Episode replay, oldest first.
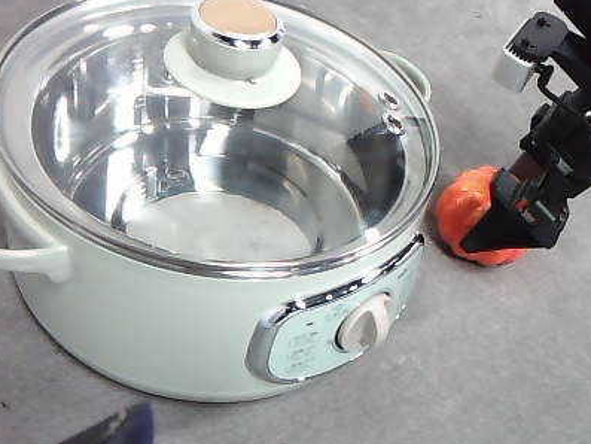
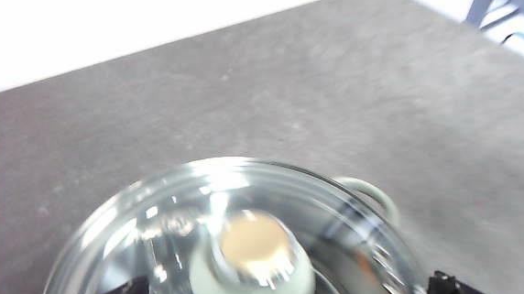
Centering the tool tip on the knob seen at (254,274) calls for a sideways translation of 19 mm left.
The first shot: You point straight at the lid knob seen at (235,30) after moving 72 mm left and 72 mm up.
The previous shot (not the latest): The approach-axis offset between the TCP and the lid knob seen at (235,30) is 239 mm.
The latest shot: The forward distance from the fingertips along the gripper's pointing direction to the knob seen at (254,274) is 77 mm.
